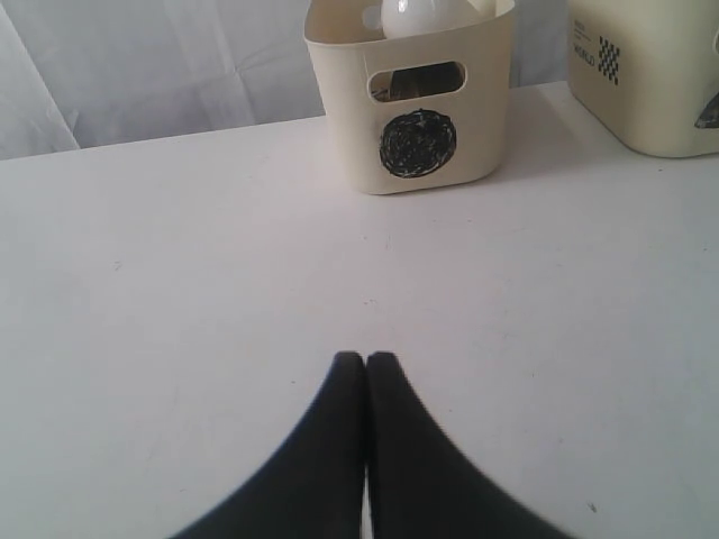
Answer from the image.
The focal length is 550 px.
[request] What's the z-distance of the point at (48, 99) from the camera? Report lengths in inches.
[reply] 30.3
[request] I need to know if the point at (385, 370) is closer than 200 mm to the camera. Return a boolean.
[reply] true
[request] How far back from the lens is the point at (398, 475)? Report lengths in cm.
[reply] 7.2
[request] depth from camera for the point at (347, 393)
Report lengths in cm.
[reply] 9.5
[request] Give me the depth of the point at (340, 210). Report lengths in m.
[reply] 0.508
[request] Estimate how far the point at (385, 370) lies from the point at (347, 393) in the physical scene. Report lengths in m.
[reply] 0.014
